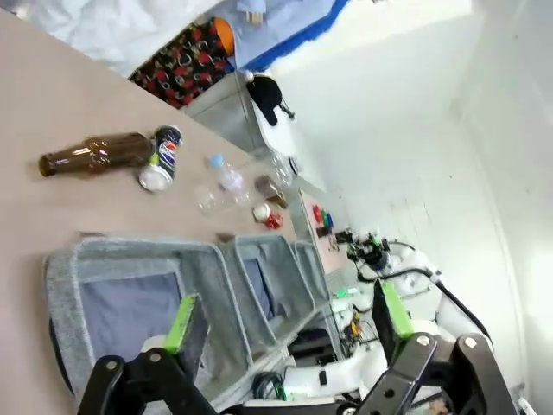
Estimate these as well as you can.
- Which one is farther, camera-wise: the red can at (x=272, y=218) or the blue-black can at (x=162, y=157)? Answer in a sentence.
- Between the blue-black can at (x=162, y=157) and the red can at (x=272, y=218), the one that lies farther from the camera is the red can.
